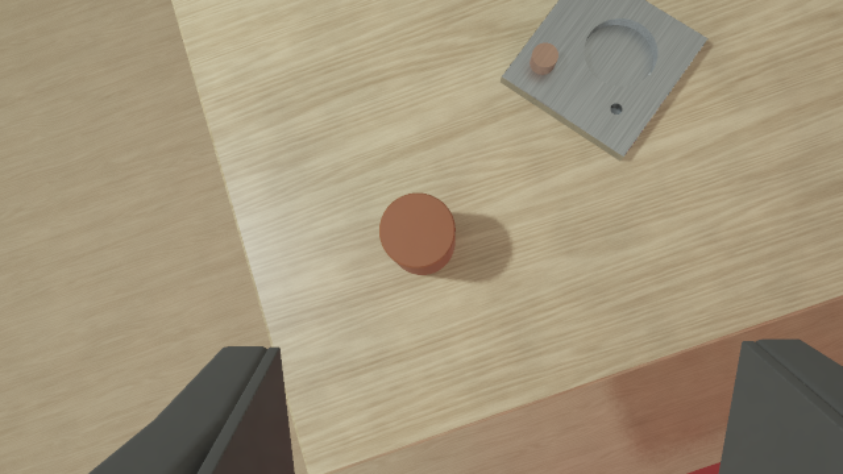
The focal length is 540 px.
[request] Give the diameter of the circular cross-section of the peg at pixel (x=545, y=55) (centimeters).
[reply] 1.5 cm
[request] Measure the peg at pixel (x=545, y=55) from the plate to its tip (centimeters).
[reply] 0.9 cm
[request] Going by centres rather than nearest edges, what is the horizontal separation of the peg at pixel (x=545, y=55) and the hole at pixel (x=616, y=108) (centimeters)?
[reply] 4.9 cm
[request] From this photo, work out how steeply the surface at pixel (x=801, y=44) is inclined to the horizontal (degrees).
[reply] 0 degrees
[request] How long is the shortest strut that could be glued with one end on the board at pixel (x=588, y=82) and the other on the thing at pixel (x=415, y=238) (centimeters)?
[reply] 8.6 cm
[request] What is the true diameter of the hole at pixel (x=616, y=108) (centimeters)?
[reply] 0.7 cm
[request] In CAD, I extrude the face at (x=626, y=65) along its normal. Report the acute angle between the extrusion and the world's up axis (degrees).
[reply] 0 degrees
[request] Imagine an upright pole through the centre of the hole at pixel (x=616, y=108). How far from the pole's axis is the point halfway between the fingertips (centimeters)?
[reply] 15.5 cm
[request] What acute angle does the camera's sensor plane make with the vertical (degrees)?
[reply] 81 degrees
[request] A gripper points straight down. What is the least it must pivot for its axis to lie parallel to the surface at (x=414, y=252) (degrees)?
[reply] 90 degrees
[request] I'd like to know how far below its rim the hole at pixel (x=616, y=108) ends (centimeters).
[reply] 0.7 cm
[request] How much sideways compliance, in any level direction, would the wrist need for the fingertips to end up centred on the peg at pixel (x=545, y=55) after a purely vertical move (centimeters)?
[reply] 16.5 cm
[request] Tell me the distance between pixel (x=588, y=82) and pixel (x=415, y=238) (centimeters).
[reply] 14.0 cm
